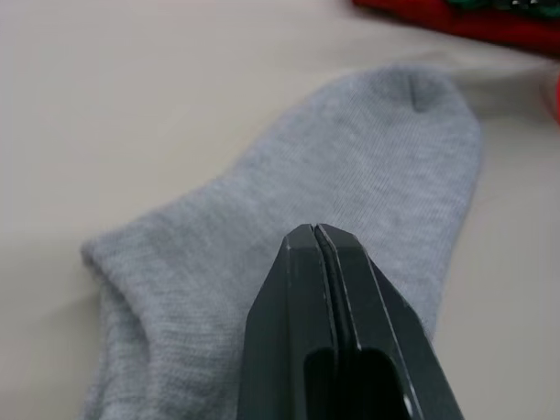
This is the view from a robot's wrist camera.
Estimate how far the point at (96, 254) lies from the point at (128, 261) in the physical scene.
0.9 cm.
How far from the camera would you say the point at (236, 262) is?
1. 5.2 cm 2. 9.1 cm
2. 9.1 cm
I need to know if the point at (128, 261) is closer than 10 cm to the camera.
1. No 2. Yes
2. Yes
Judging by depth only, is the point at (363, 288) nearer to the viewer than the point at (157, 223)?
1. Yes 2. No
1. Yes
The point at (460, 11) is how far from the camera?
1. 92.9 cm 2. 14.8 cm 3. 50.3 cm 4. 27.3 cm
4. 27.3 cm
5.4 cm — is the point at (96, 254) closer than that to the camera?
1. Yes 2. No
2. No
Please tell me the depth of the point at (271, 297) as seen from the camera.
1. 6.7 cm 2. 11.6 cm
1. 6.7 cm
